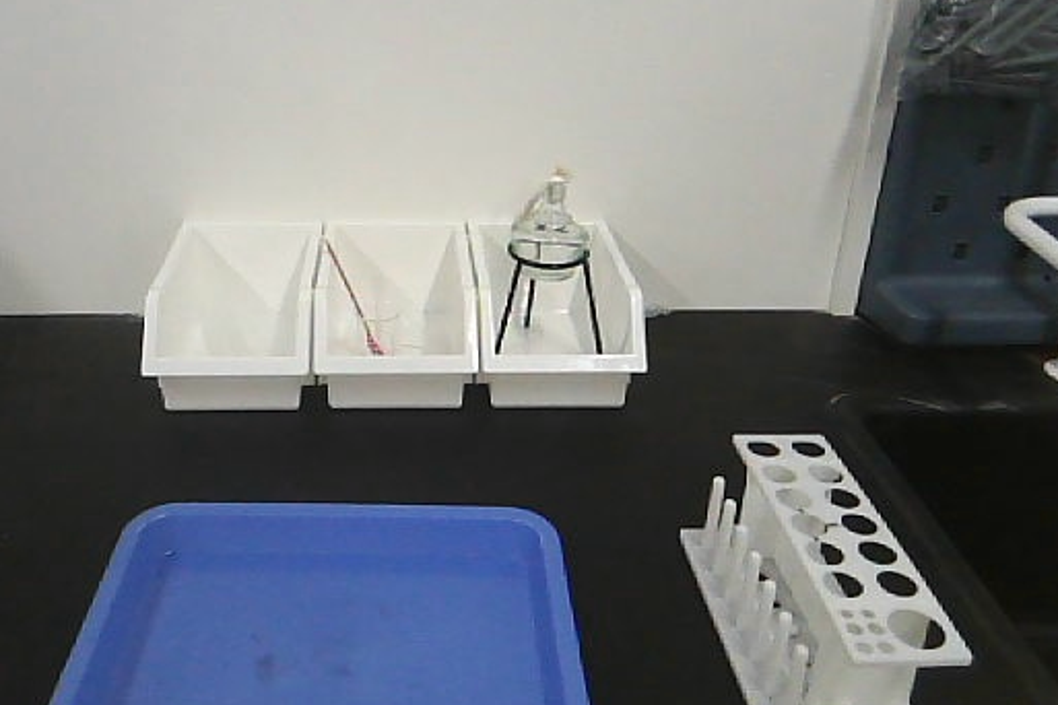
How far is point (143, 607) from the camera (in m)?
0.730
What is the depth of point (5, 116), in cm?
108.0
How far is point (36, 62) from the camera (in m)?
1.057
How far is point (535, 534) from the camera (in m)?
0.782
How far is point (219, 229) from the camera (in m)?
1.111
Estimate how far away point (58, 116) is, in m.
1.077
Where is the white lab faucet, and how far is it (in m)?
(1021, 215), 0.953 m
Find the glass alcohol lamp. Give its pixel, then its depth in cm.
(543, 240), 102.7 cm
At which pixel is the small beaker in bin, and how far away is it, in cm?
(372, 330), 107.1 cm
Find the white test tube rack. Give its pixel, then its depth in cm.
(832, 613), 61.3 cm
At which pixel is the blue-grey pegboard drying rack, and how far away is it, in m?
(982, 122), 1.062 m
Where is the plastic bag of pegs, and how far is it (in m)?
(997, 19), 0.948 m
